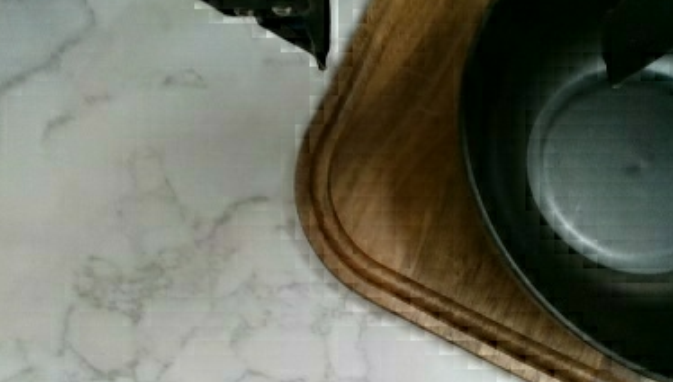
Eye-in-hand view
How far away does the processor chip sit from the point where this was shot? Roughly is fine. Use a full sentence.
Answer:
I don't see the processor chip anywhere in the frame.
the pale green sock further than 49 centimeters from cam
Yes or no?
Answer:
There isn't a pale green sock in this view.
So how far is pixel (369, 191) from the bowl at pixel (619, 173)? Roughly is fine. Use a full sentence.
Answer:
The straight-line distance between pixel (369, 191) and the bowl at pixel (619, 173) is 11 centimeters.
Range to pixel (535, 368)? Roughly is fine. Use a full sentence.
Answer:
Looking through the camera, pixel (535, 368) is about 23 centimeters away.
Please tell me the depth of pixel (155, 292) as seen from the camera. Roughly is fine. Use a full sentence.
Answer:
From where the picture was taken, pixel (155, 292) is about 26 centimeters away.
